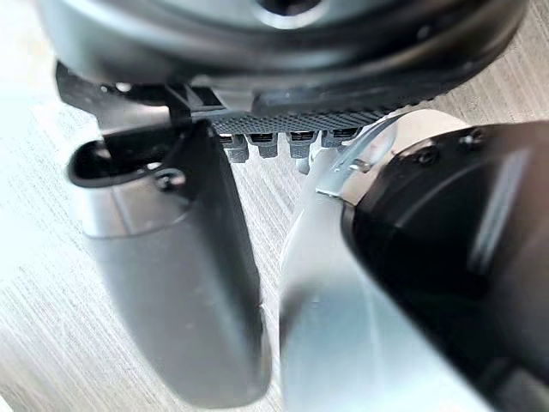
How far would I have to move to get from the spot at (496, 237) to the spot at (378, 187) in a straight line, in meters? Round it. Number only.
0.04
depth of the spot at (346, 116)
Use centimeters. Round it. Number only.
7
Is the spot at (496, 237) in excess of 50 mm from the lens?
yes
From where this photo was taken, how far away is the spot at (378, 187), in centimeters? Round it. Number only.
11
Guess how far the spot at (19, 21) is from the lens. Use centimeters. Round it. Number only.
12
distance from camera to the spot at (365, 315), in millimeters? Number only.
63
